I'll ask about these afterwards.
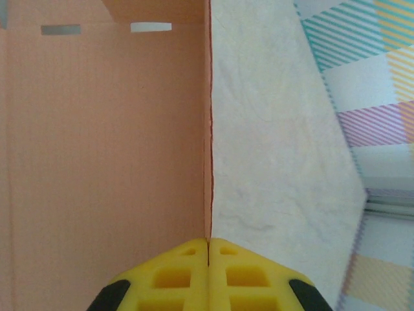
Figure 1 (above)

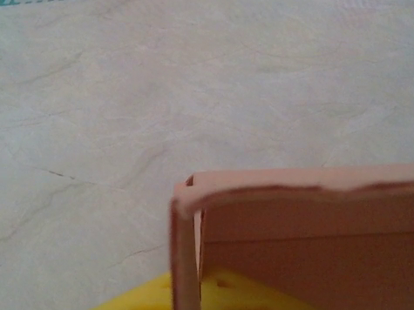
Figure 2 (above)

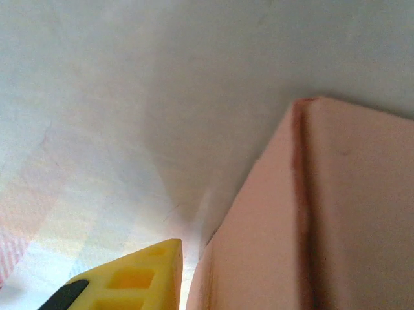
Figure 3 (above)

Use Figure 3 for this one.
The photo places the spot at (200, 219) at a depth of 86 millimetres.
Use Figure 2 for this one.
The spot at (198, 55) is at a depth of 303 millimetres.
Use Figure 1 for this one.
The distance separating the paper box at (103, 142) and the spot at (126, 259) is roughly 62 millimetres.
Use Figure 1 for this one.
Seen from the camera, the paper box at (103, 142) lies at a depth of 127 millimetres.
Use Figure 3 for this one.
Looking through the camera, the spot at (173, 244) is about 83 millimetres away.
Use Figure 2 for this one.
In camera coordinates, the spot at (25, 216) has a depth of 185 millimetres.
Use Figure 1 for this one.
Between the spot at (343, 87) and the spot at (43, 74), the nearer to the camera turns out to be the spot at (43, 74).
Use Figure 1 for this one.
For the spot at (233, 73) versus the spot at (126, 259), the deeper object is the spot at (233, 73).
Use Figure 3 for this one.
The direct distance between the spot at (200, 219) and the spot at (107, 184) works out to 32 millimetres.
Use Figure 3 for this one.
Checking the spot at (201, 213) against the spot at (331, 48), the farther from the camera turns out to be the spot at (201, 213).
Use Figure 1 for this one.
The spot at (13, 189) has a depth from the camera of 129 millimetres.
